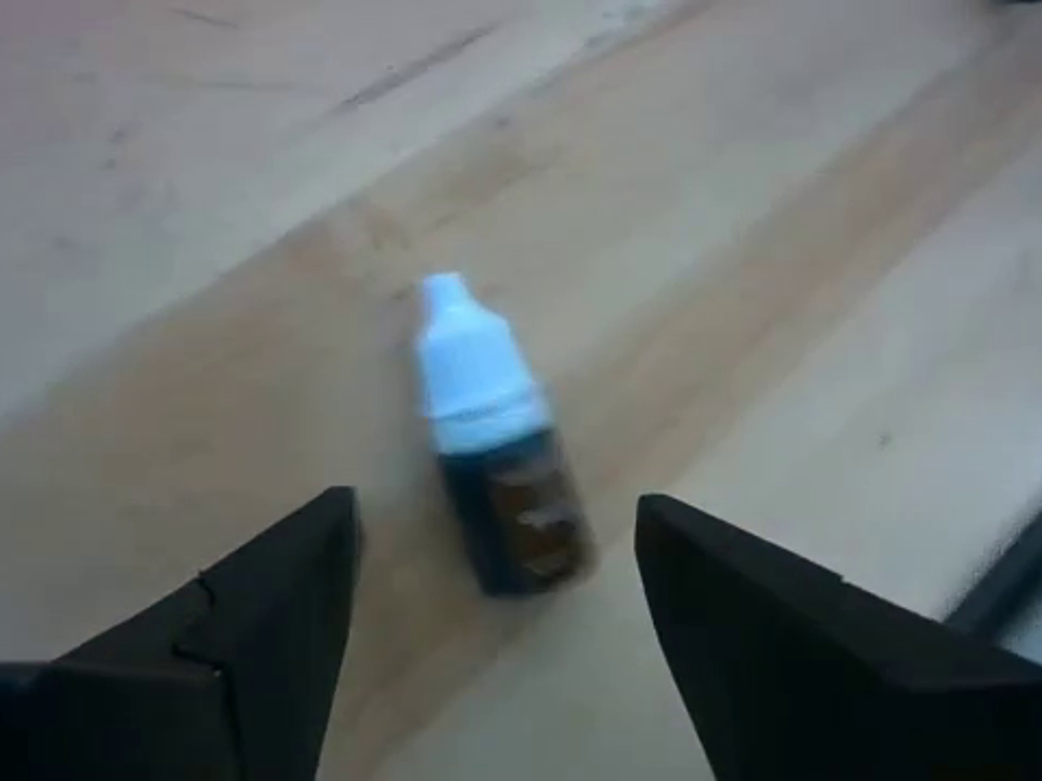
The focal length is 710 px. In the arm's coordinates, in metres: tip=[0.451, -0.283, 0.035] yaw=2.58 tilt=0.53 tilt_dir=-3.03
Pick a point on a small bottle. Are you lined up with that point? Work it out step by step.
Small bottle: at (493, 458)
Spot straight below the gripper: (498, 519)
Error right in the picture ≈ -0.006 m
Error up in the picture ≈ 0.011 m
Picture right, in the arm's axes = (cos(yaw), sin(yaw)) = (cos(2.58), sin(2.58)) = (-0.846, 0.533)
Picture up, in the arm's axes = (-sin(yaw), cos(yaw)) = (-0.533, -0.846)
Move = error right × picture right + error up × picture up = -0.006 × (-0.846, 0.533) + 0.011 × (-0.533, -0.846) = (-0.001, -0.013) m
Target = tip + move = (0.451, -0.283) + (-0.001, -0.013) = (0.450, -0.296) m
Length of the move = √((-0.001)² + (-0.013)²) = 0.013 m
Lined up (within 0.02 m)? 0.013 < 0.02, so yes
